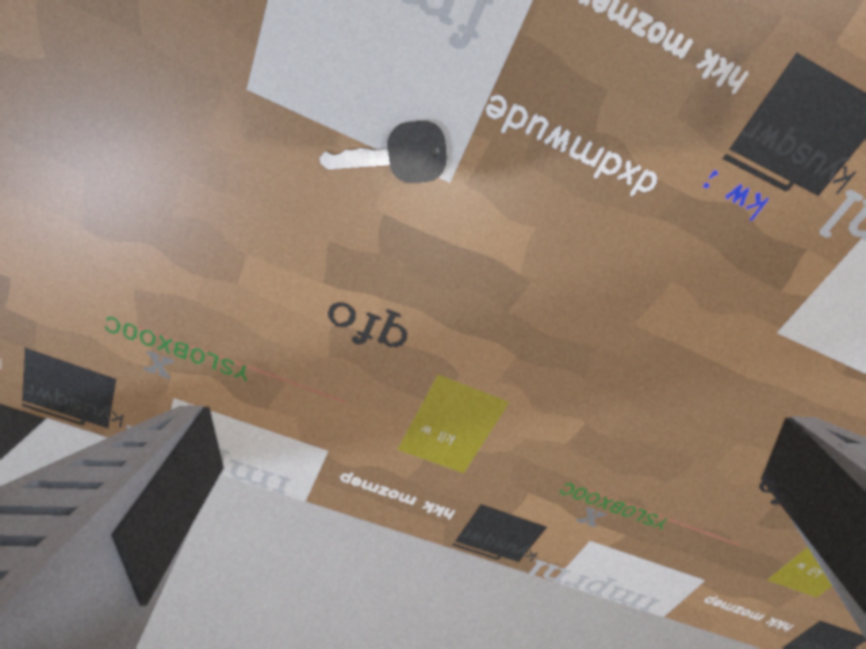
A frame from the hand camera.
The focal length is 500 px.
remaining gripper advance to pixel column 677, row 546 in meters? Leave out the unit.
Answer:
0.182
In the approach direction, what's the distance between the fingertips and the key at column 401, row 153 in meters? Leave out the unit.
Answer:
0.173
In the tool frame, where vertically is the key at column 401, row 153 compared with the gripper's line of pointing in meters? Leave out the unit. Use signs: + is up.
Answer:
0.029
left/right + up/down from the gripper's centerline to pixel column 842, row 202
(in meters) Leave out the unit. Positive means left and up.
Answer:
(-0.186, 0.006)
